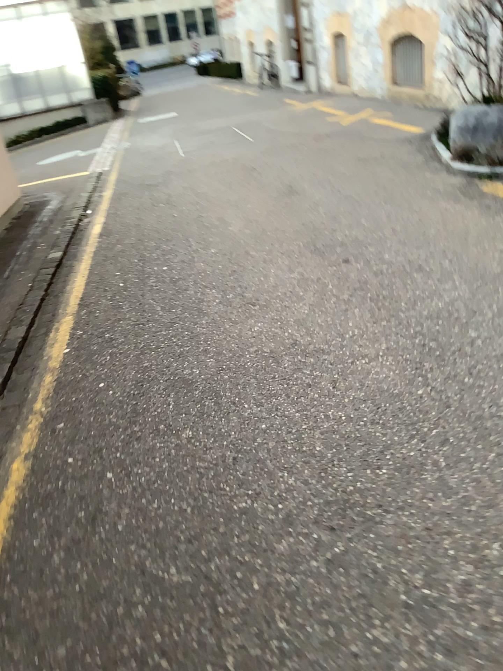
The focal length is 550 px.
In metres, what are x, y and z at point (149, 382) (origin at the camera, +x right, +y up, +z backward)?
(-0.49, -0.26, -2.67)

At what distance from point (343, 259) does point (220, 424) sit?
5.81 ft

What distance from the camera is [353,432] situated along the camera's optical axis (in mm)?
2062

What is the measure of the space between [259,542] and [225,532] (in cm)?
12

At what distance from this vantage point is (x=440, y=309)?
2777mm

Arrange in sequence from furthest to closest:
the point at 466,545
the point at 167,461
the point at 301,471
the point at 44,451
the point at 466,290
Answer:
the point at 466,290
the point at 44,451
the point at 167,461
the point at 301,471
the point at 466,545

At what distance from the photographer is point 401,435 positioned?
1999 millimetres

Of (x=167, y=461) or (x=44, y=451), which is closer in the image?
(x=167, y=461)

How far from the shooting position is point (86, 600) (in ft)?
5.31

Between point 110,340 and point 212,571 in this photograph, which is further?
point 110,340

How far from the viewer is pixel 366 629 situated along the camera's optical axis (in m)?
1.38

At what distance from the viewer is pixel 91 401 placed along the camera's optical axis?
262 cm

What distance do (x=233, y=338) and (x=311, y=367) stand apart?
0.56 metres

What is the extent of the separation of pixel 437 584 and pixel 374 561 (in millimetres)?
175

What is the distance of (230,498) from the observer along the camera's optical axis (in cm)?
188

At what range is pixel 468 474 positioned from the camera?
177 centimetres

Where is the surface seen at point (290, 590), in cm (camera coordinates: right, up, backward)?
(11, -72, -152)

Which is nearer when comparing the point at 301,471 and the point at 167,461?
the point at 301,471

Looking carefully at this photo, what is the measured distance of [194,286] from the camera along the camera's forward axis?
3.71m

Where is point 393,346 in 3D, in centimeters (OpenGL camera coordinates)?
(66, -8, -256)

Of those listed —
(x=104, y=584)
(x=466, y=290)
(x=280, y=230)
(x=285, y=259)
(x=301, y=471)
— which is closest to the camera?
(x=104, y=584)

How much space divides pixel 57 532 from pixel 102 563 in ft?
0.83

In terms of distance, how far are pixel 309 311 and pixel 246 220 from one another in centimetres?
195
